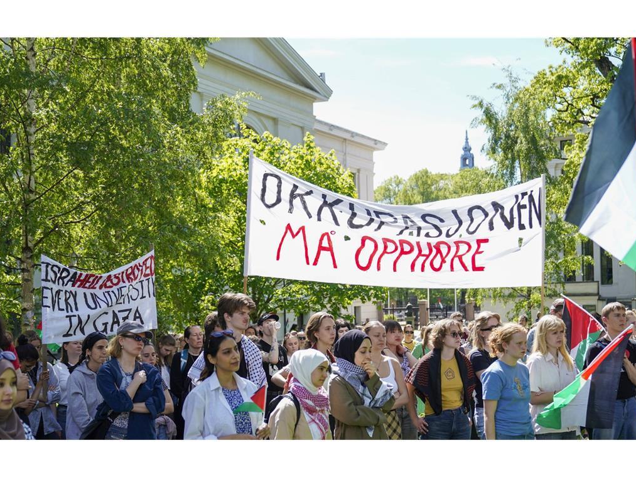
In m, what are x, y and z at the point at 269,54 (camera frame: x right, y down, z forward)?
(-2.45, -9.30, 42.93)

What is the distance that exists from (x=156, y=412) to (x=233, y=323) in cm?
96

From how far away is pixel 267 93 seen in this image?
42527mm

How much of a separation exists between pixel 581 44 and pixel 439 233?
15.9 m

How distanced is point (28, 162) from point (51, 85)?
1.26 metres

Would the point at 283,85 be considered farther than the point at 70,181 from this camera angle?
Yes

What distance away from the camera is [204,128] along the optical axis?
1691cm

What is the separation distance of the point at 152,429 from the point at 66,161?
7.70 meters

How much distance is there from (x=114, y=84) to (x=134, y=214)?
2409 mm

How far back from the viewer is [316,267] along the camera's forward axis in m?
8.97

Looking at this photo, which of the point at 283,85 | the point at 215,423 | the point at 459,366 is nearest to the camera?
the point at 215,423

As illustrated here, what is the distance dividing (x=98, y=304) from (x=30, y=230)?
357 centimetres

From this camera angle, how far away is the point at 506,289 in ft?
117

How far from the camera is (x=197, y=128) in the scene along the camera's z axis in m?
16.6

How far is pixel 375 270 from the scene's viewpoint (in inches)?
356

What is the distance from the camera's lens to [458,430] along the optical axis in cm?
768

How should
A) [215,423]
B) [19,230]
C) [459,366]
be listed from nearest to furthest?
[215,423] < [459,366] < [19,230]

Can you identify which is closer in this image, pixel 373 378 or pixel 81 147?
pixel 373 378

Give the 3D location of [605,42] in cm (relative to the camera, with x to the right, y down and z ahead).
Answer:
(755, -515, 2218)

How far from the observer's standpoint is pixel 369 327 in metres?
7.60

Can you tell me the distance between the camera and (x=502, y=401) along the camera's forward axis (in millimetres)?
6962

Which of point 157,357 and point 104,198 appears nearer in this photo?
point 157,357

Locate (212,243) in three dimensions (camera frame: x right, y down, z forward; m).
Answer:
(-1.95, 0.09, 15.72)
